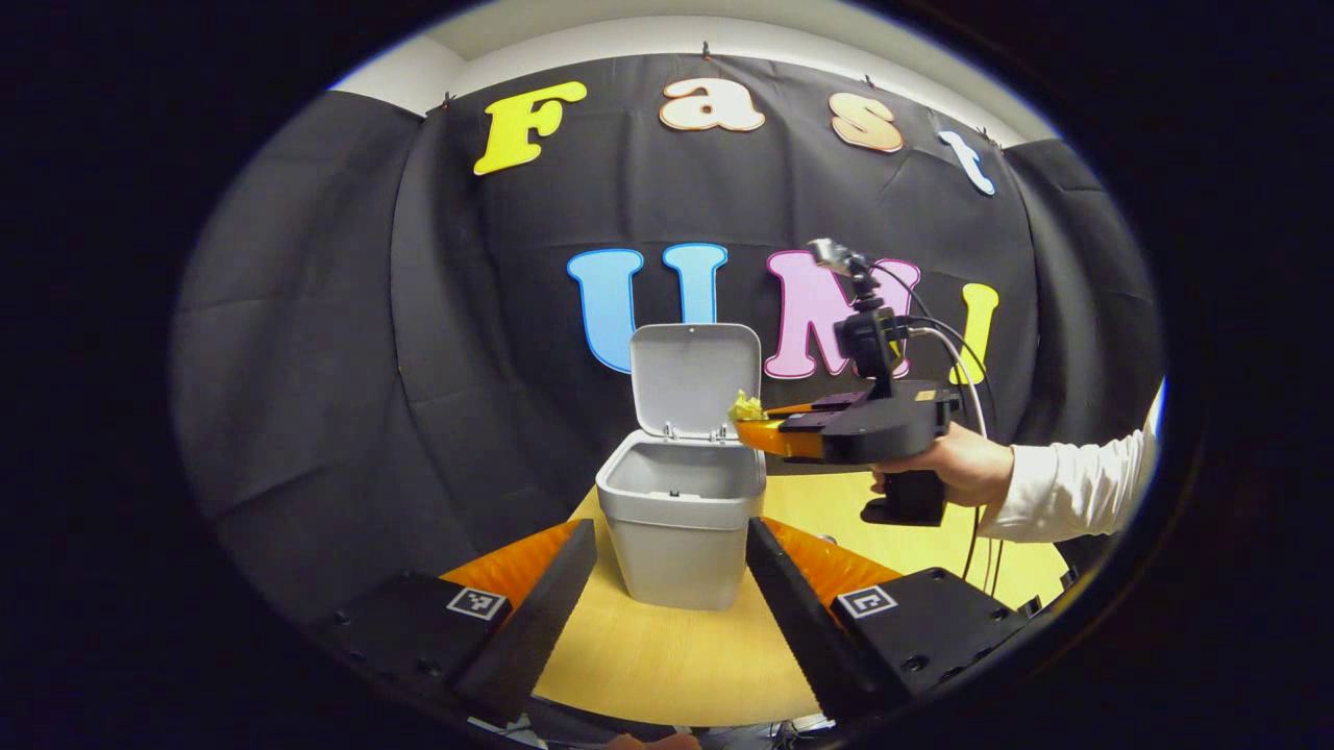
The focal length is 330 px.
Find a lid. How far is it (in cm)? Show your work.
Location: (692, 357)
Opposite edges: (632, 380), (760, 380)
Span in pixels = 760 - 632 = 128 px
True span: about 19.7 cm
Distance from the camera = focal length * true span / span in pixels = 330 * 19.7 / 128 = 50.8 cm
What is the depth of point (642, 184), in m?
0.577
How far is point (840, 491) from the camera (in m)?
0.754
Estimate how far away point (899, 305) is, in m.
0.602
